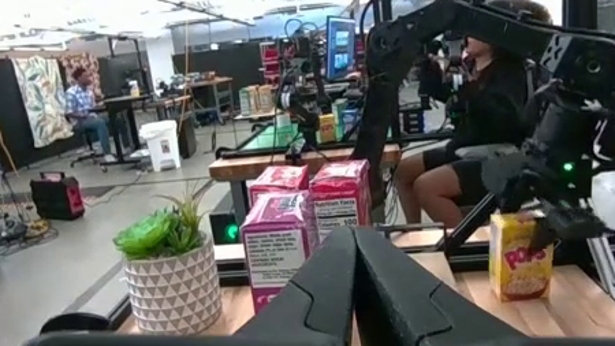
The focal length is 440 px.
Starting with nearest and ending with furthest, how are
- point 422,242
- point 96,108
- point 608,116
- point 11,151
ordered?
point 608,116 < point 422,242 < point 11,151 < point 96,108

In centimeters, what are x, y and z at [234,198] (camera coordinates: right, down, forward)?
(-31.5, 11.2, 192.8)

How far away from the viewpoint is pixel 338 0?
5.221 metres

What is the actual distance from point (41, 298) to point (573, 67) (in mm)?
3195

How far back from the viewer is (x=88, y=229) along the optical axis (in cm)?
411.1

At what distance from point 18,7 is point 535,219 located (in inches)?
236.62

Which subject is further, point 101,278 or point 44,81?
point 44,81

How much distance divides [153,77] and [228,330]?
18.350 feet

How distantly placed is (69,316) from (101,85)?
5.541 m

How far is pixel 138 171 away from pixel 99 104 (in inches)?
37.73

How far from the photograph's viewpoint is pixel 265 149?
208.9 cm

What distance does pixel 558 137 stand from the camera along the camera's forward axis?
0.517 metres

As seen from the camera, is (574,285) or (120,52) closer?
(574,285)

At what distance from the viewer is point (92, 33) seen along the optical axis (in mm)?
5376

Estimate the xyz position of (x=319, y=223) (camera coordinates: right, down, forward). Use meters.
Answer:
(0.010, 0.043, 0.377)

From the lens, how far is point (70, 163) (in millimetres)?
5927

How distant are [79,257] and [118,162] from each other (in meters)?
2.984

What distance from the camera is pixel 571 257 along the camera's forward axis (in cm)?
71.0

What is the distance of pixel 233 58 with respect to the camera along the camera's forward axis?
5.607m

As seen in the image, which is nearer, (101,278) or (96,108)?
(101,278)

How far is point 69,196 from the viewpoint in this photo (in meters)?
4.324

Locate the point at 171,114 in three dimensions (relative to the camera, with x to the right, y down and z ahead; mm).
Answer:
(-1807, -784, 5921)

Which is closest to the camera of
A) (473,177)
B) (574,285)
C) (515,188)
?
(515,188)
